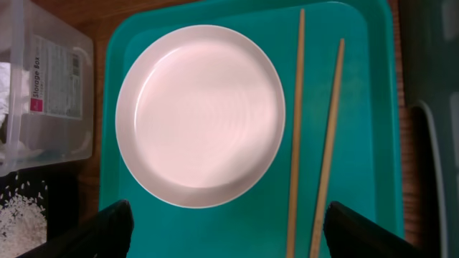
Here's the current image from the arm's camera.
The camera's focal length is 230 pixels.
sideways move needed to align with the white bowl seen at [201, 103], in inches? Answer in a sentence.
Centering the tool tip on the white bowl seen at [201, 103] calls for a sideways translation of 1.2 inches left.
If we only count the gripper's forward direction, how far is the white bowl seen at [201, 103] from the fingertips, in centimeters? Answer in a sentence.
The approach depth from the fingertips to the white bowl seen at [201, 103] is about 17.3 centimeters.
